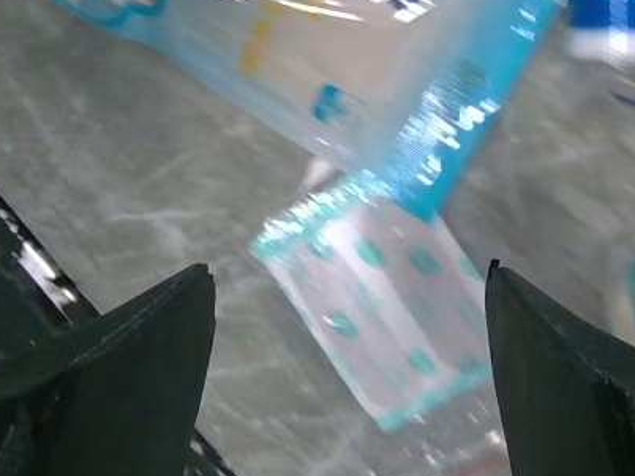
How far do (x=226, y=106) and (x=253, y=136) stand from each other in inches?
0.58

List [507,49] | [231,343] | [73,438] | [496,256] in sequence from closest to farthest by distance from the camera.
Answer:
[73,438] < [507,49] < [496,256] < [231,343]

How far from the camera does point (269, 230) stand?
0.780ft

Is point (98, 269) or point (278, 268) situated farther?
point (98, 269)

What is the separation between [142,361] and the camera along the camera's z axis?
0.349 ft

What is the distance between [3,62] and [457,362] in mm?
208

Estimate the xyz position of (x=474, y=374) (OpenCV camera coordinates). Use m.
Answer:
(0.058, 0.050, 0.228)

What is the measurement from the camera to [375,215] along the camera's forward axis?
223 millimetres

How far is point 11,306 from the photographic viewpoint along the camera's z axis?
0.898 ft

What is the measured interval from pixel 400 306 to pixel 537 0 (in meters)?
0.12

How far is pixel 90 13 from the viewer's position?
22.4 cm

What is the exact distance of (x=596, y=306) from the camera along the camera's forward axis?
0.705 ft

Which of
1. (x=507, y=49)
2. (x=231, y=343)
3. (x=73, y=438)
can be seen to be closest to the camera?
(x=73, y=438)

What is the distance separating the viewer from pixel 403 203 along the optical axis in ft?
0.72

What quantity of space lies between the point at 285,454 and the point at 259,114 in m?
0.14

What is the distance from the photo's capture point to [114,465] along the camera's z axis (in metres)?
0.10

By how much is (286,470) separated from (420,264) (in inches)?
4.23

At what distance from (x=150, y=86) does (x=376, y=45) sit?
0.09m

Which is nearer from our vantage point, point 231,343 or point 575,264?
point 575,264

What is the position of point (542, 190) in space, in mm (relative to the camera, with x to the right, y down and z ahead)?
(78, -16, 209)

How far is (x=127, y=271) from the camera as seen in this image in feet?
0.85

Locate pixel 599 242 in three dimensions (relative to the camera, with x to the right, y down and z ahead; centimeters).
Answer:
(9.8, 0.2, 20.9)

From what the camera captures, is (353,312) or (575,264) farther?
(353,312)
